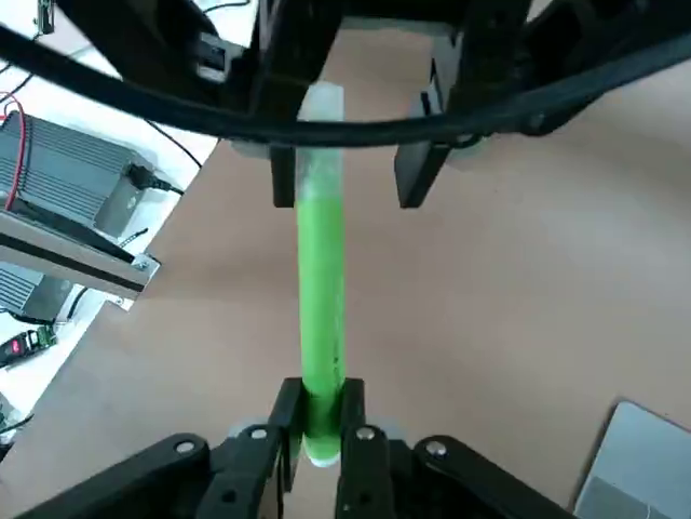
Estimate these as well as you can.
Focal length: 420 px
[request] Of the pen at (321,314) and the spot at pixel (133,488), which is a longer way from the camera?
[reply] The pen at (321,314).
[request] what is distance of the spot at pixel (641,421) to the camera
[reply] 43.3 cm.
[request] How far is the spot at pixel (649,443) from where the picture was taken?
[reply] 42.7 cm.
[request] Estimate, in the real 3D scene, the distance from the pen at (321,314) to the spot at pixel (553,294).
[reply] 42.9 cm.
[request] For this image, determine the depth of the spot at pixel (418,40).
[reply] 60.6 cm.
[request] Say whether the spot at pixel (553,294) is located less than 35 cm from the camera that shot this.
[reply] No.
